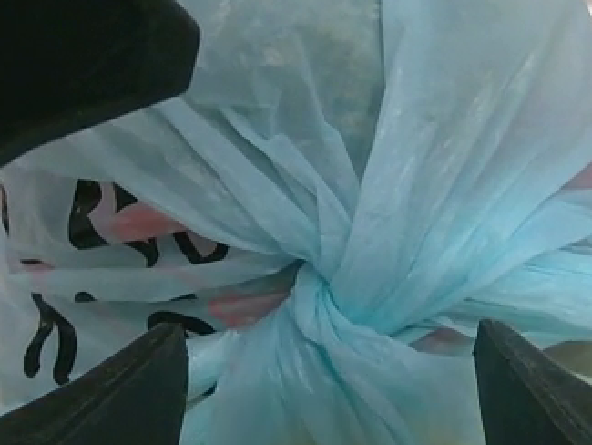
> Q: lateral offset of the plastic bag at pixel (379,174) from the end effector's fingertips.
right by 1.1 cm
> Let me know the depth of the plastic bag.
15.1 cm
